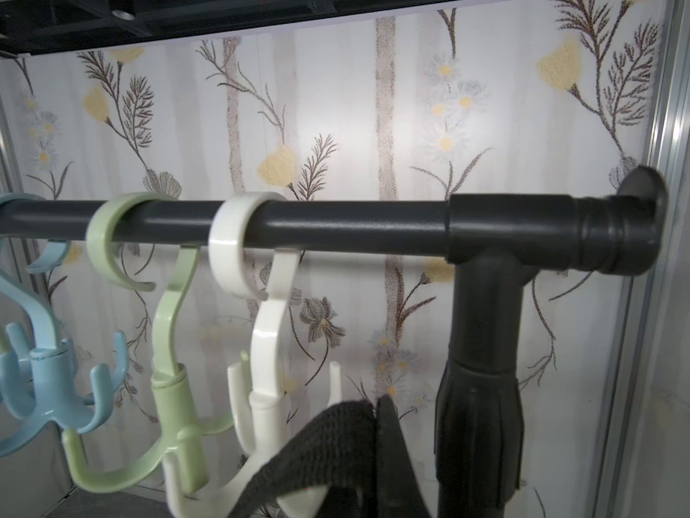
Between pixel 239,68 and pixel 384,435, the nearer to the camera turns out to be pixel 384,435.
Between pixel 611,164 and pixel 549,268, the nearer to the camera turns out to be pixel 549,268.
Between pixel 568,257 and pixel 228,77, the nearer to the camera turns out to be pixel 568,257.
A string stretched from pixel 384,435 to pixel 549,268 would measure 7.1 cm.
